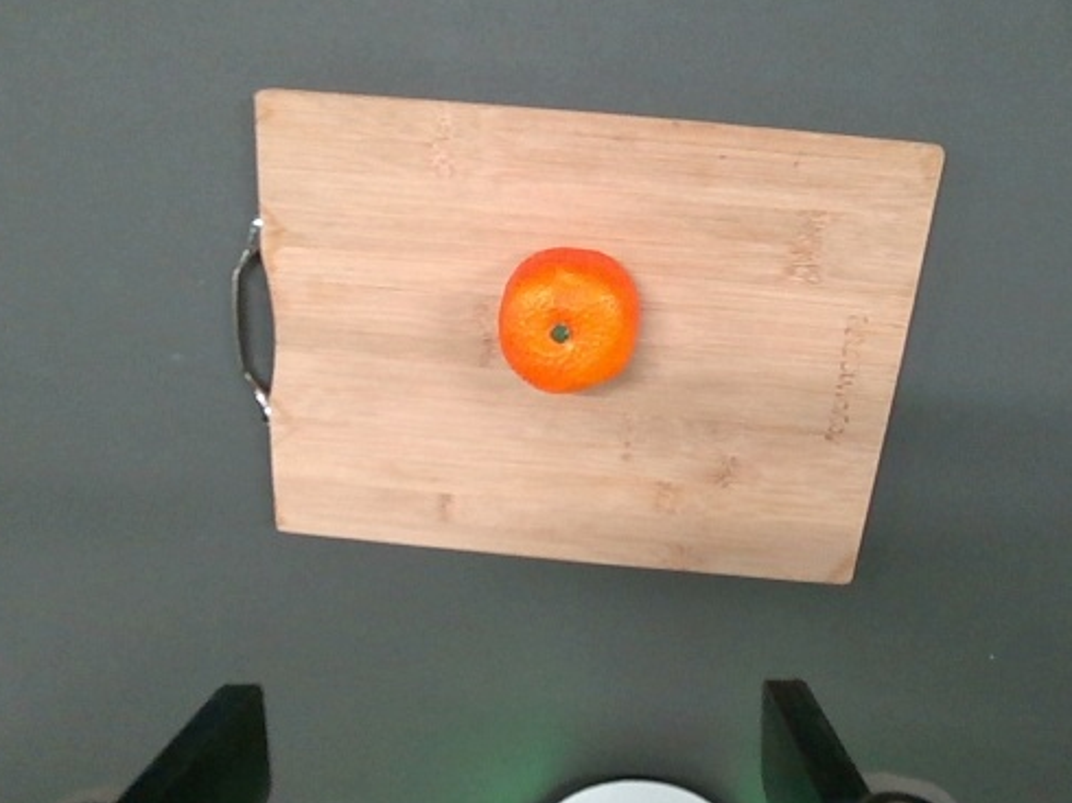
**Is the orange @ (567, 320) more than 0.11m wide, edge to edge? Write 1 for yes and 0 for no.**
0

